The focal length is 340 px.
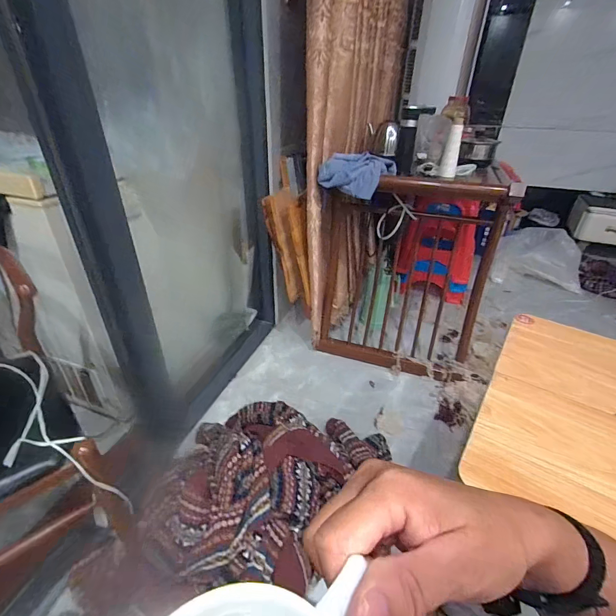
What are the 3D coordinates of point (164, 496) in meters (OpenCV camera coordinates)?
(-0.311, 0.410, 0.743)

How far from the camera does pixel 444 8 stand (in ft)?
4.700

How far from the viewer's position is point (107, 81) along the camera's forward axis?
1.057 meters

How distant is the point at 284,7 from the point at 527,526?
1.350 meters

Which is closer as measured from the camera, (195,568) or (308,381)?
(195,568)

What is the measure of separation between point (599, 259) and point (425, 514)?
72.87 inches

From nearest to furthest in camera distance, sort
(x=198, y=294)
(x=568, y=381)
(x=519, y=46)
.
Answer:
(x=568, y=381)
(x=198, y=294)
(x=519, y=46)

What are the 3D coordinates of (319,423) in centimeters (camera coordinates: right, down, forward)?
(3.7, 37.4, 111.4)

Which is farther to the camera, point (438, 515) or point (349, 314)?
point (349, 314)

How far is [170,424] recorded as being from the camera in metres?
1.204

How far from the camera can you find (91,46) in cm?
101.2

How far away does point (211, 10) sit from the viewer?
98.6 cm

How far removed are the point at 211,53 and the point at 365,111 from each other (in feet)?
1.875

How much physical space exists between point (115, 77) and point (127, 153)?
1.060ft

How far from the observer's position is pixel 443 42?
1483 millimetres

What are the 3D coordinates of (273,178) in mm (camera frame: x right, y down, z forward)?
(-124, -461, 1224)

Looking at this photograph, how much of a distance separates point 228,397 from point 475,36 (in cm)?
175.9

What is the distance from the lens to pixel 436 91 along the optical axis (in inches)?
61.51

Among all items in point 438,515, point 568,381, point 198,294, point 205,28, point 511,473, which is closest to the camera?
point 438,515

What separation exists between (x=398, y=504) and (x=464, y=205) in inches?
55.95

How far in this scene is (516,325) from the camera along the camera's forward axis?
28.34 inches

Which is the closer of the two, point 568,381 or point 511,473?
point 511,473

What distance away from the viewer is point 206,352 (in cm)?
135.5
